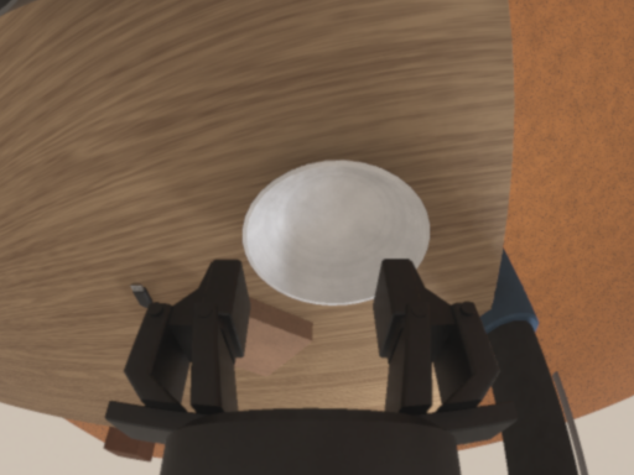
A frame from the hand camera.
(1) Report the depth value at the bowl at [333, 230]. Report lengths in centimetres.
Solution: 29.0 centimetres
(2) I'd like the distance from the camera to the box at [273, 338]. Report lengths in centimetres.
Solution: 35.7 centimetres
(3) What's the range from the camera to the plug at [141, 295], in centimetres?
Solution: 34.1 centimetres
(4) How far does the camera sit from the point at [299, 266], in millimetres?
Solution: 300 millimetres
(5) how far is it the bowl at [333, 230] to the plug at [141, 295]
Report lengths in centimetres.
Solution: 22.0 centimetres
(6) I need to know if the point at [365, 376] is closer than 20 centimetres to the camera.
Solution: No
